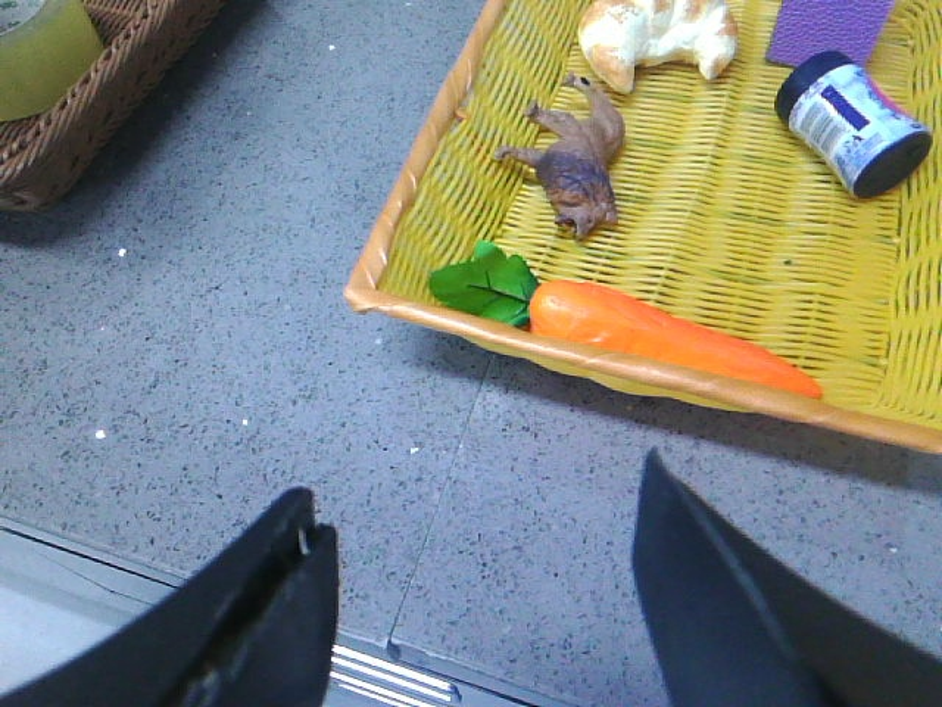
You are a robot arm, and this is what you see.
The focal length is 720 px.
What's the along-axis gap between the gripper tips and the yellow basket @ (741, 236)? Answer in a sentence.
Along where the gripper points, the separation between its tips and the yellow basket @ (741, 236) is 30.3 cm.
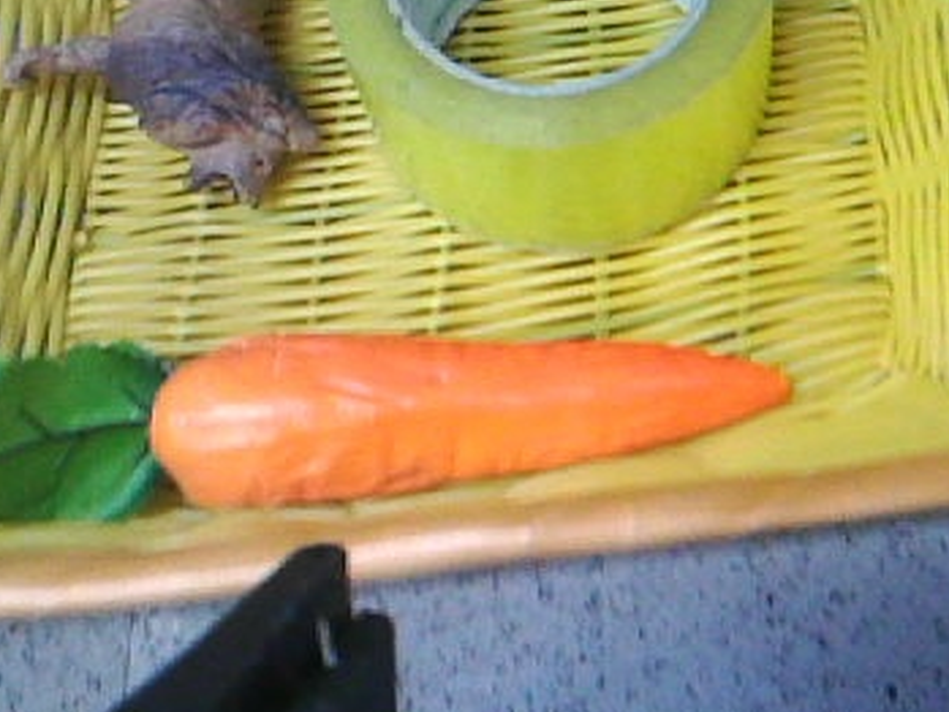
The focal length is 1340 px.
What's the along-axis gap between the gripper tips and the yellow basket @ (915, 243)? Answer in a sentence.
Along where the gripper points, the separation between its tips and the yellow basket @ (915, 243) is 21.4 cm.
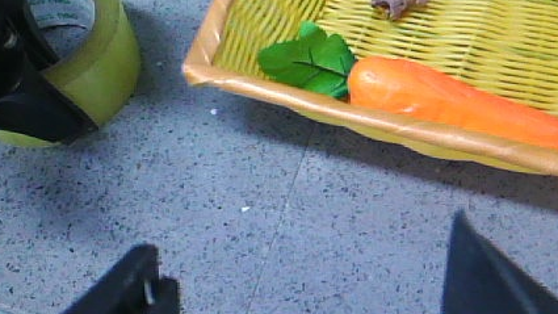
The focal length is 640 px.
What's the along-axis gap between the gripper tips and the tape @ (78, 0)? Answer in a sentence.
Along where the gripper points, the separation between its tips and the tape @ (78, 0) is 29.7 cm.
